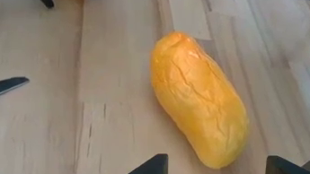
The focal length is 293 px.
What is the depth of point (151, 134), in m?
0.239
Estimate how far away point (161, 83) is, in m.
0.229
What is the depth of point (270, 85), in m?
0.318
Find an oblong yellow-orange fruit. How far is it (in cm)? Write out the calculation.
Position in the image: (198, 100)
Opposite edges: (157, 41), (240, 155)
Size in the image = sqrt((240 - 157)**2 + (155 - 41)**2) = 141 px
Real size ~ 11.3 cm
Distance = focal length * real size / size in the image = 293 * 11.3 / 141 = 23.5 cm
